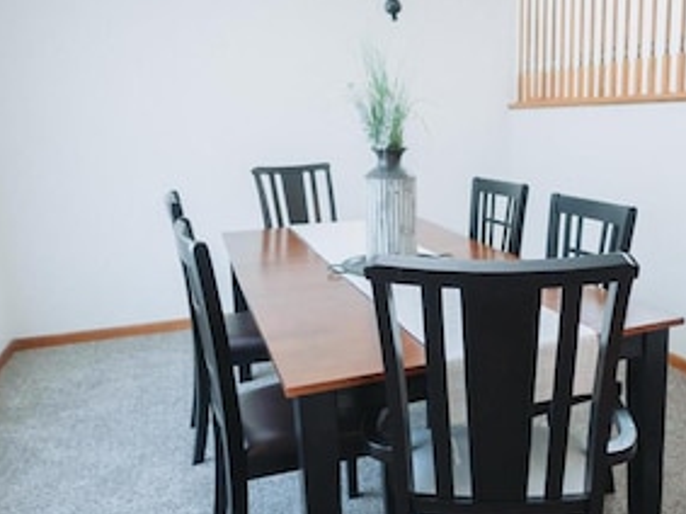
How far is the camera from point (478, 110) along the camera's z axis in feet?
14.3

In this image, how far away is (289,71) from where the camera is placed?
3965mm

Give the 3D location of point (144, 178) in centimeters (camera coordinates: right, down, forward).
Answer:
(-109, -47, 393)

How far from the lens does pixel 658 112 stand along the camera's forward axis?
2.96 m

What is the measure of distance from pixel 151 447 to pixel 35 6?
7.95 feet

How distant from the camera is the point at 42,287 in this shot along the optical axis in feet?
12.9

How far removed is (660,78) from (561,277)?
8.57 ft

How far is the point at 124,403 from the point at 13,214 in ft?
4.57

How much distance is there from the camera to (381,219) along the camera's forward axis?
2.13 meters

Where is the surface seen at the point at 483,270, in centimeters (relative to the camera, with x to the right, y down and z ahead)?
(24, 2, 101)

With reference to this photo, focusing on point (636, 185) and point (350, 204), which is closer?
point (636, 185)

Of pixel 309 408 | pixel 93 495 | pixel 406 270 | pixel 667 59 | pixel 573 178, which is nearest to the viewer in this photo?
pixel 406 270

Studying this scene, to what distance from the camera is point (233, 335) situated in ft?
8.18

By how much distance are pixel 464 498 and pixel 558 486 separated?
186 mm

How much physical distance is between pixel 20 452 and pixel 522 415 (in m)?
2.25

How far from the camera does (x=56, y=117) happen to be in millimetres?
3779

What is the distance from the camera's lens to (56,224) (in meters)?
3.89

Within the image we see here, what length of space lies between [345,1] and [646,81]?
190 centimetres

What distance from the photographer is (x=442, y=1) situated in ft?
13.5

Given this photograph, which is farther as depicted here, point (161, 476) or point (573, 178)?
point (573, 178)

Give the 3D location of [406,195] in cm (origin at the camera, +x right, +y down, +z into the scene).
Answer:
(23, -21, 208)

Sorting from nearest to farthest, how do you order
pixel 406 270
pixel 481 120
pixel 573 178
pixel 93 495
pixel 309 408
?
pixel 406 270
pixel 309 408
pixel 93 495
pixel 573 178
pixel 481 120

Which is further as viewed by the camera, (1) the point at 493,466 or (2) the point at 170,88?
(2) the point at 170,88
